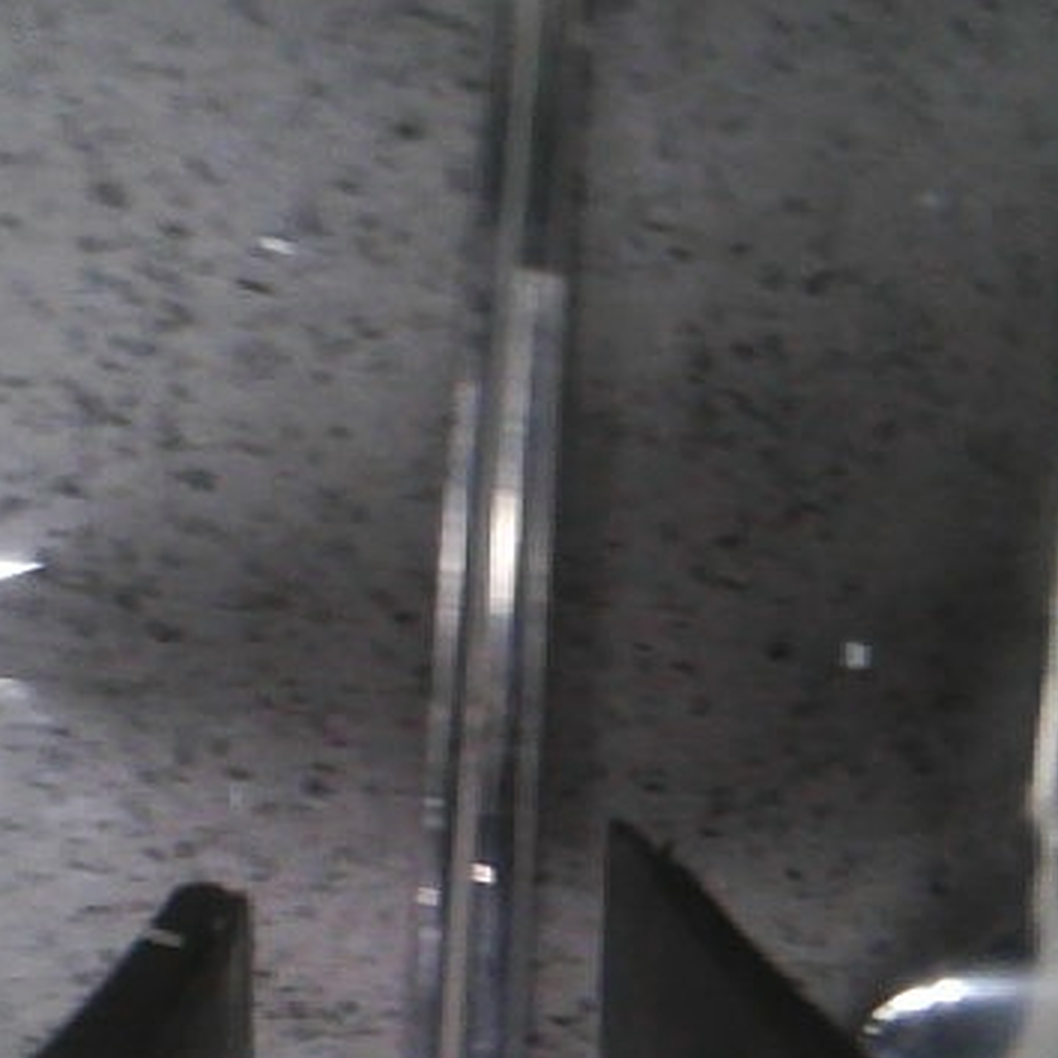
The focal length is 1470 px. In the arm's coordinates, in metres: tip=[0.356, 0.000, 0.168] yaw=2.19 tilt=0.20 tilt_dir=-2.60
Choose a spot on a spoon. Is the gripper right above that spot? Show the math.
Spoon: at (1020, 1038)
Going straight down, the gripper lands at: (434, 784)
Offset right in the picture ≈ 0.070 m
Offset up in the picture ≈ -0.035 m
Picture right, in the arm's axes = (cos(yaw), sin(yaw)) = (cos(2.19), sin(2.19)) = (-0.580, 0.814)
Picture up, in the arm's axes = (-sin(yaw), cos(yaw)) = (-0.814, -0.580)
Move = offset right × picture right + offset up × picture up = 0.070 × (-0.580, 0.814) + (-0.035) × (-0.814, -0.580) = (-0.012, 0.077) m
New position = tip + move = (0.356, 0.000) + (-0.012, 0.077) = (0.344, 0.077) m
Length of the move = √((-0.012)² + 0.077²) = 0.078 m
Lined up (within 0.02 m)? 0.078 ≥ 0.02, so no
